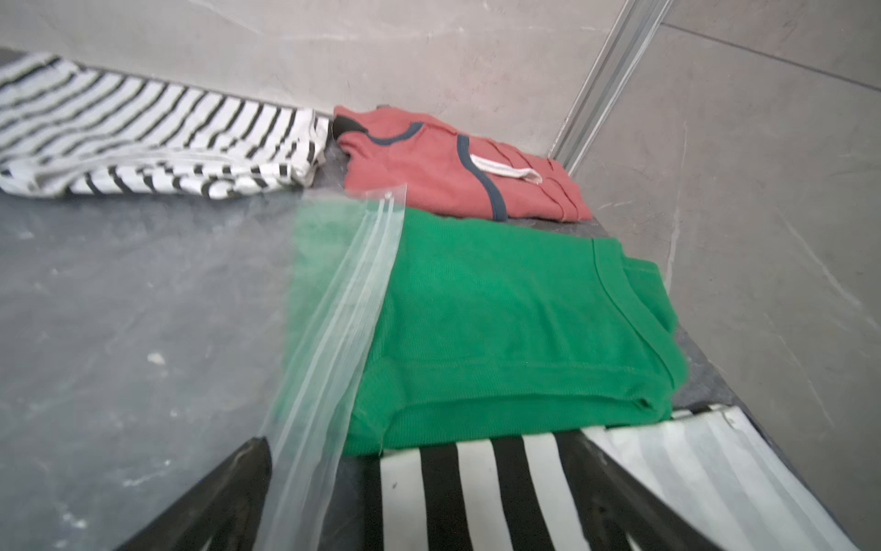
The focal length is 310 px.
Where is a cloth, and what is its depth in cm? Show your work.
Position in the image: (402, 148)
Edge pixels: (337, 139), (584, 203)
Size in pixels = √((584 - 337)² + (203 - 139)²) = 255 px
True size ≈ 28.0 cm
Distance = focal length · true size / size in pixels = 310 · 28.0 / 255 = 34.0 cm
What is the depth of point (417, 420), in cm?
15.8
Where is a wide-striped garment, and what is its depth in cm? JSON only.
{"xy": [99, 132], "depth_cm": 25.0}
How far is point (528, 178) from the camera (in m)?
0.364
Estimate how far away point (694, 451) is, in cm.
18.9
